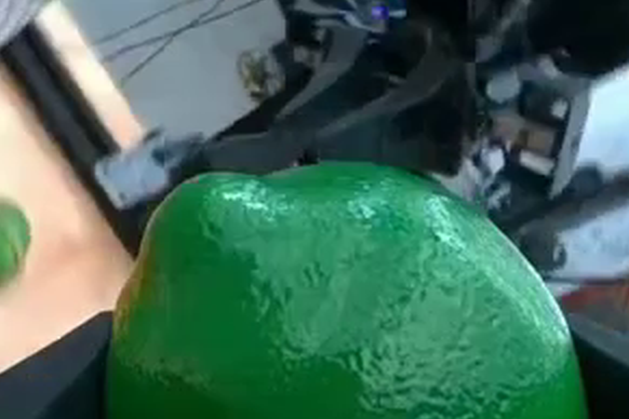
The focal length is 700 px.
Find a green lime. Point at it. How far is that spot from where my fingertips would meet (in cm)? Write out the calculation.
Where the fingertips would meet: at (338, 355), depth ≈ 11.0 cm
Green lime: at (346, 376), depth ≈ 7.2 cm
Forward = object depth - fingertip depth = 7.2 - 11.0 = -3.8 cm
Right of the fingertips ≈ -0.3 cm
Down from the fingertips ≈ -0.4 cm
Distance = sqrt(forward^2 + right^2 + down^2) = sqrt((-3.8)^2 + (-0.3)^2 + (-0.4)^2) = 3.8 cm
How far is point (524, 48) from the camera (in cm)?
36.2
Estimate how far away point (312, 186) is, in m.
0.083
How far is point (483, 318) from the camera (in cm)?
7.6
